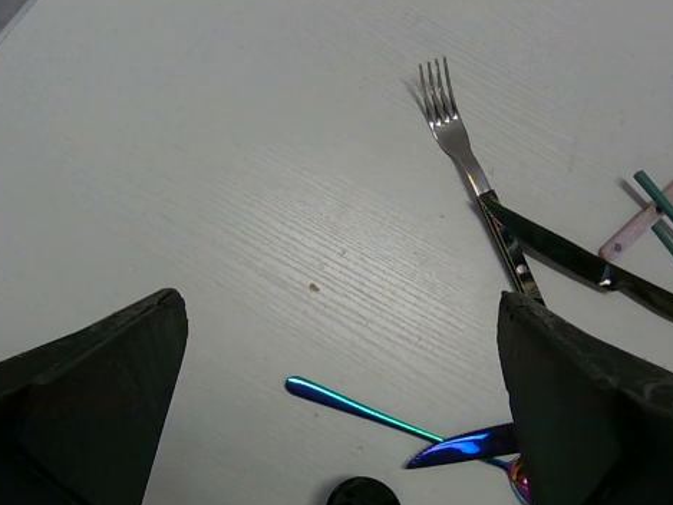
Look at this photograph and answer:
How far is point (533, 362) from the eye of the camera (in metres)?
0.12

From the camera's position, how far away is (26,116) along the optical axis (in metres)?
0.36

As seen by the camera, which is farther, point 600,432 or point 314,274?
point 314,274

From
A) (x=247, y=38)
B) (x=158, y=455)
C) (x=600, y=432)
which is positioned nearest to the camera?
(x=600, y=432)

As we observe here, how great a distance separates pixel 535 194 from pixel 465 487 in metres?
0.21

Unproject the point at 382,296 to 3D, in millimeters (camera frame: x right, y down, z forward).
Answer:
(30, 29, 371)

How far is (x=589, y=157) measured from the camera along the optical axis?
41.3 centimetres

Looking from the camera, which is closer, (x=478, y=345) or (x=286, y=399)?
(x=286, y=399)

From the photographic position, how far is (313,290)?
36.5cm

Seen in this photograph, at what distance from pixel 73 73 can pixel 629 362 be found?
0.37 metres

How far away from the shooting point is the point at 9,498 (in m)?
0.08

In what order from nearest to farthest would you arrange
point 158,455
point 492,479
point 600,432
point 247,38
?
1. point 600,432
2. point 158,455
3. point 492,479
4. point 247,38

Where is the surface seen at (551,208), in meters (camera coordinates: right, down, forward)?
(0.156, -0.032, 0.401)

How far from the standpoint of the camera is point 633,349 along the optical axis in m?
0.39

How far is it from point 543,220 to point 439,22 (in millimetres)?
165

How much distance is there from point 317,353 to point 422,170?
14.4 centimetres

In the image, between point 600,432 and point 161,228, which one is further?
point 161,228

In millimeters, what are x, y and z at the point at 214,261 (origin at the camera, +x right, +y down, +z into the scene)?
(-76, 6, 359)

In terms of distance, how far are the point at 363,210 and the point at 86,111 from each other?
0.19m

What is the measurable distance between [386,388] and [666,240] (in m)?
0.24

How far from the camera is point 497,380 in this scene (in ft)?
1.23

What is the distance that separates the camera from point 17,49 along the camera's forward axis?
363 mm

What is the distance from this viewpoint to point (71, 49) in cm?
36.7
